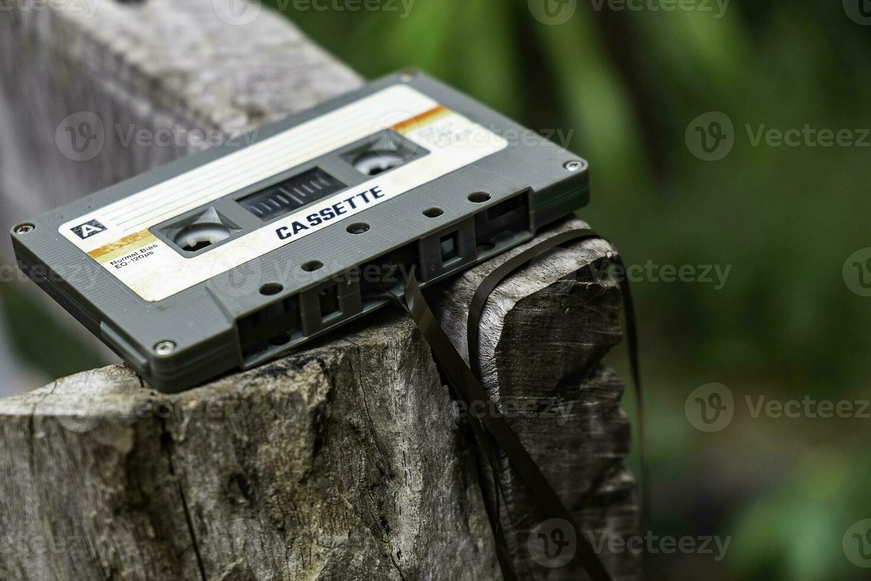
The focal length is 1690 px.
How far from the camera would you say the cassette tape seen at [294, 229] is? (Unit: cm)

It's roughly 35.1 centimeters from the lens.

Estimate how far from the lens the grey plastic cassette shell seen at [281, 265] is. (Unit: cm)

Its depth is about 33.7 centimeters.

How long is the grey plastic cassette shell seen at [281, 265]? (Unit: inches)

around 4.3 inches

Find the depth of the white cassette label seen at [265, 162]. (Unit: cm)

Roughly 38.0 centimeters.

